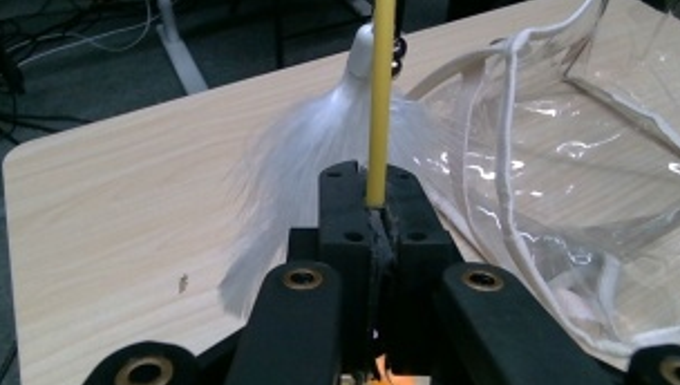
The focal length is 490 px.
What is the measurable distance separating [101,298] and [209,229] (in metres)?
0.091

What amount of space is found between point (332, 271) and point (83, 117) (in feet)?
5.398

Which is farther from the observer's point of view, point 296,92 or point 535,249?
point 296,92

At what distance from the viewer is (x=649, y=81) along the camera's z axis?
531 millimetres

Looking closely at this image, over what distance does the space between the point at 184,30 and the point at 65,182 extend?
1611 millimetres

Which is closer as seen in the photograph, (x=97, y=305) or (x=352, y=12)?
(x=97, y=305)

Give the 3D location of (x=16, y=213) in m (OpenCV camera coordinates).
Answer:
(-0.268, 0.018, 0.390)

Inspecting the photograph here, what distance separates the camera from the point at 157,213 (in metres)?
0.394

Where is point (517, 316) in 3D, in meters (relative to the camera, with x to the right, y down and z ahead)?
(0.024, 0.017, 0.066)

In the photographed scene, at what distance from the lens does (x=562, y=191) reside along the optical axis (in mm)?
423

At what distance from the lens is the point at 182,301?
0.341 m

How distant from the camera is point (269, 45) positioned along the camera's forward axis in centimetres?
179.7

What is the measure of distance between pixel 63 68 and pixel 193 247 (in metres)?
1.628

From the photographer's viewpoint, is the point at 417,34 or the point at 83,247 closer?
the point at 83,247

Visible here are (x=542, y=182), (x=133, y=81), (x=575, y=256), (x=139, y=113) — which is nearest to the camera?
(x=575, y=256)

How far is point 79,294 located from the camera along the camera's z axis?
1.123 feet

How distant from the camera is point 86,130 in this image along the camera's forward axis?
463mm

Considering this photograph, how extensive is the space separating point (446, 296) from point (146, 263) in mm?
332

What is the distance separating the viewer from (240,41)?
181.7 cm

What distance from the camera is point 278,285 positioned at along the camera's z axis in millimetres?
71

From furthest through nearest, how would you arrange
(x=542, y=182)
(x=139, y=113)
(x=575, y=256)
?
(x=139, y=113) → (x=542, y=182) → (x=575, y=256)

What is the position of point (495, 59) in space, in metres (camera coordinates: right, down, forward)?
(0.092, -0.079, 0.289)

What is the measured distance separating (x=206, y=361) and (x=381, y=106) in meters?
0.055
